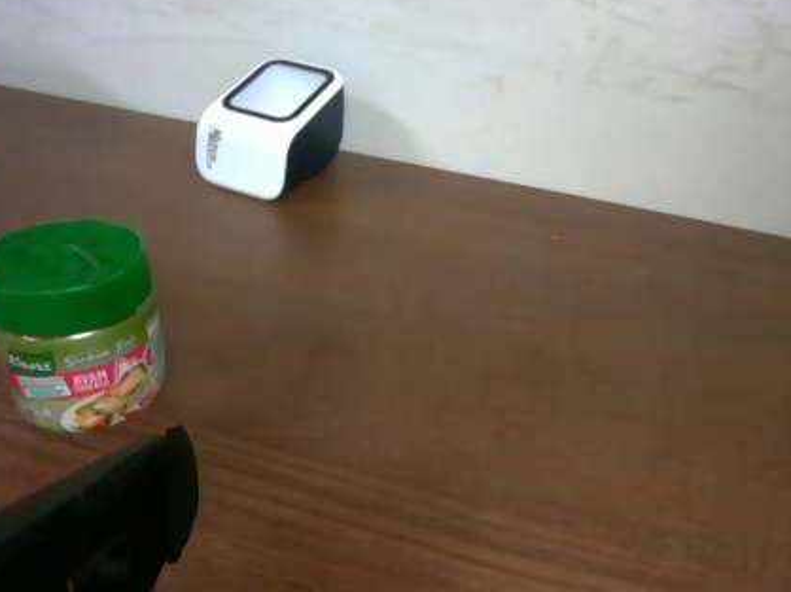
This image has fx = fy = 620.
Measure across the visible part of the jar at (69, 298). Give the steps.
Physical size ≈ 9.9 cm
Endpoints: (49, 223), (103, 424)
Size in the image = √((103 − 49)² + (424 − 223)²) = 208 px
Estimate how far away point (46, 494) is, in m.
0.073
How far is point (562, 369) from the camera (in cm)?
38.9
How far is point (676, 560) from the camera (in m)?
0.281
